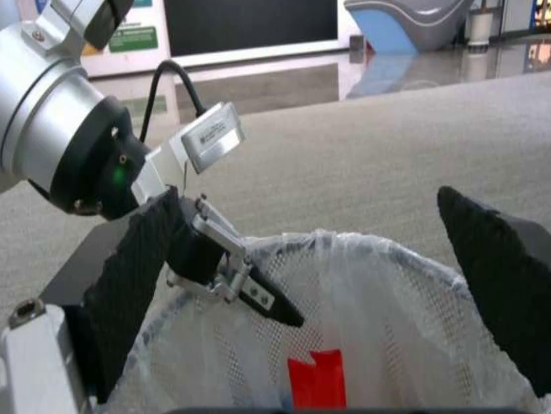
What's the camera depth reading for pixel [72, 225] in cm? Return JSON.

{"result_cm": 125}

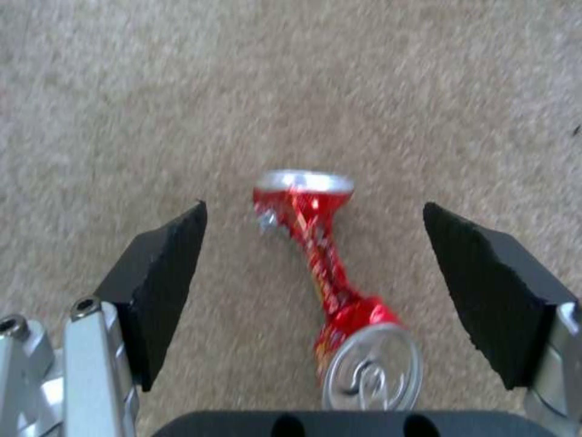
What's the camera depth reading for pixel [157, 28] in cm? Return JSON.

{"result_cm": 21}

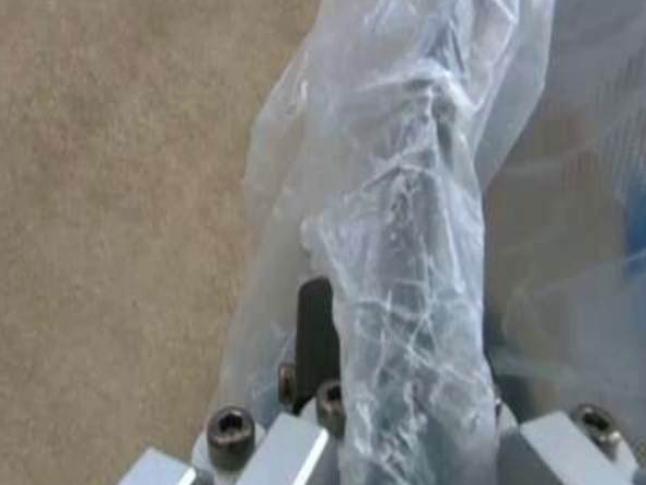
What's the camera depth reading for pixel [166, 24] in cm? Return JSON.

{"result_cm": 66}

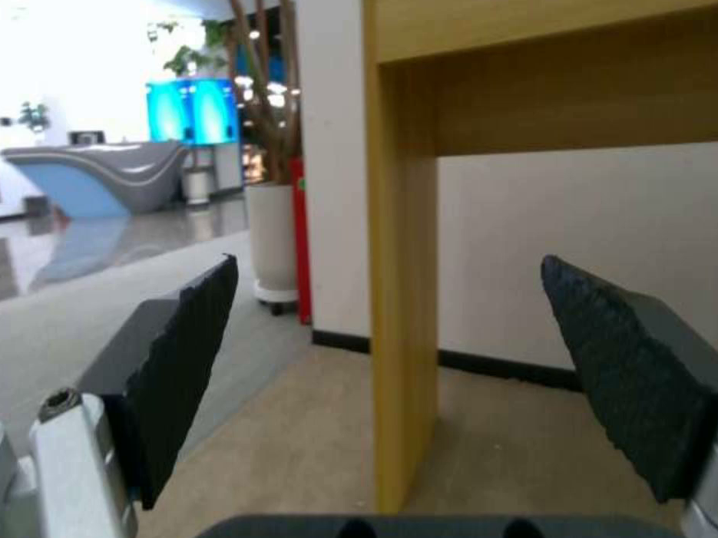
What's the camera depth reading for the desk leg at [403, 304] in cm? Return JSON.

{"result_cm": 74}

